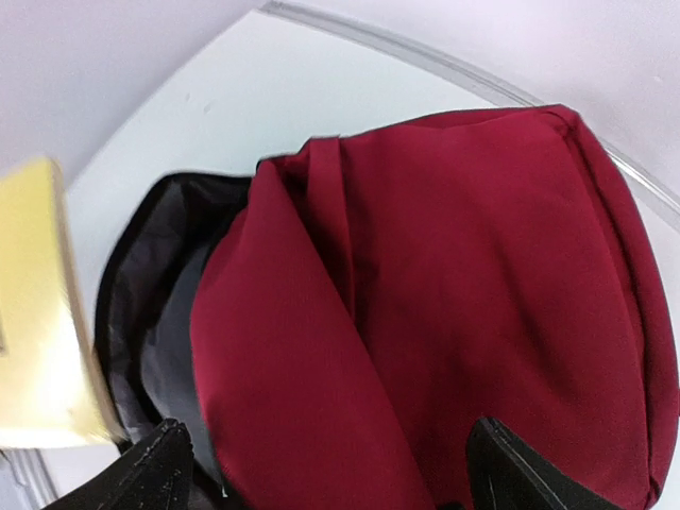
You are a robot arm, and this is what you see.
the yellow book near (55, 403) L/R ... left
the red fabric near (421, 276) distance from fingertips (millimetres) ... 106
camera range to the yellow book near (55, 403) (millimetres) ... 134
